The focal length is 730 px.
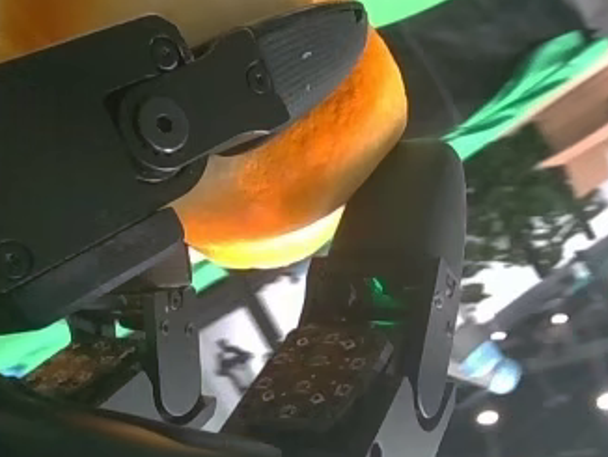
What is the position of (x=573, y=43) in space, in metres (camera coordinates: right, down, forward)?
(0.448, -0.306, 1.209)

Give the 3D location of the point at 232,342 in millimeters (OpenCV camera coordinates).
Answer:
(-155, 249, 1573)

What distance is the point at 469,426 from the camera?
17.822 feet

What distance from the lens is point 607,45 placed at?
126.6 centimetres

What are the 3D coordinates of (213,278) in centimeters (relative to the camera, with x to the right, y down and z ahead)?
(-14.1, 8.1, 114.6)

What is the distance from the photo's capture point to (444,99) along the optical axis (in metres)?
1.11

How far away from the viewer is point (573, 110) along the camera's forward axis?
90.08 inches

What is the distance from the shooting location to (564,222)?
4501 millimetres

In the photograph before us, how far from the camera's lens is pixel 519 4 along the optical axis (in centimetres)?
118.7

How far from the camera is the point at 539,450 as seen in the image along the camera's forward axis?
5243 millimetres

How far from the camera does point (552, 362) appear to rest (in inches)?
207.70

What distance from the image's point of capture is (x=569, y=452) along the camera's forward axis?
516.0cm
